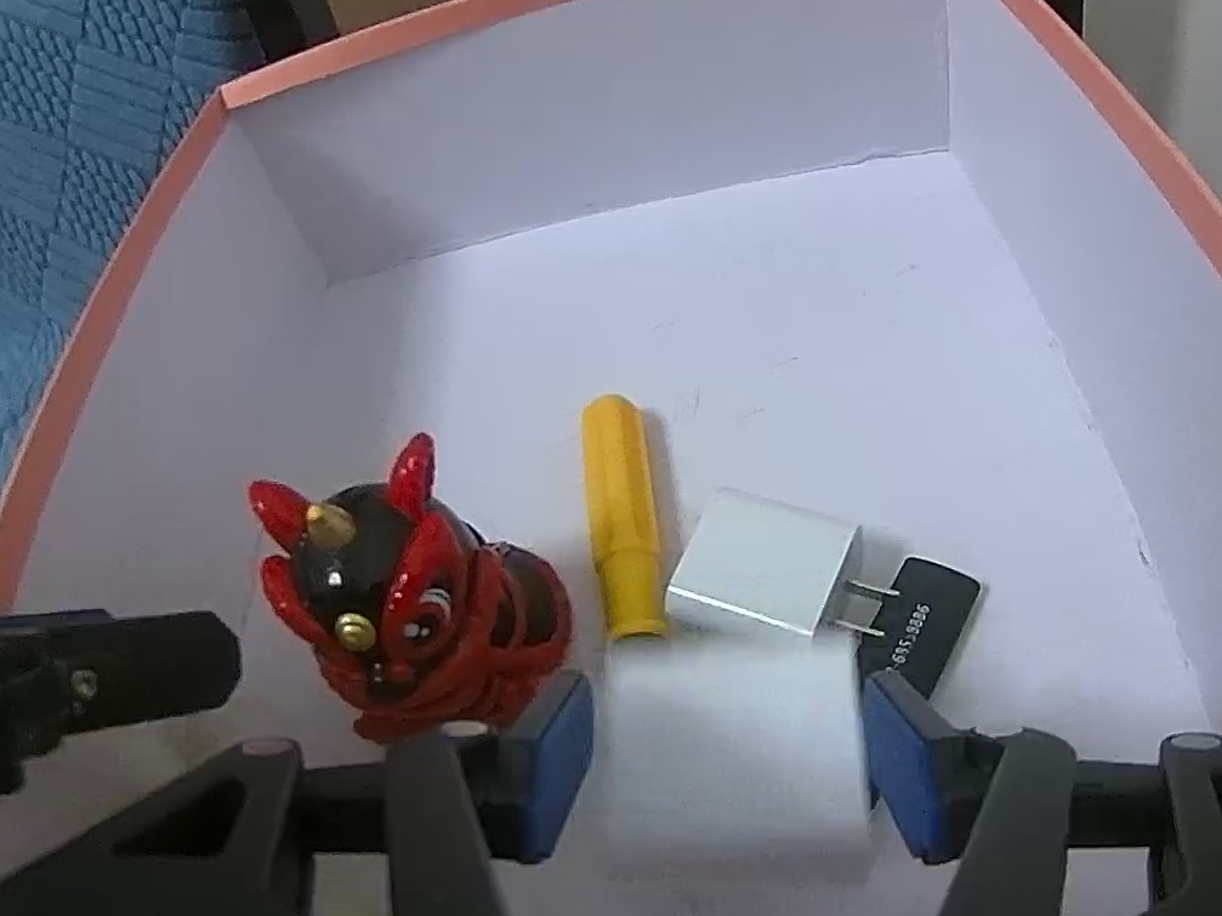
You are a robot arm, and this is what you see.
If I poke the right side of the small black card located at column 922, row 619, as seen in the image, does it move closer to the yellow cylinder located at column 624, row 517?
Yes
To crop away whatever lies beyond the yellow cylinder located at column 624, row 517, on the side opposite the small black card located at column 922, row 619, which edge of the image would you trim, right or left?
Left
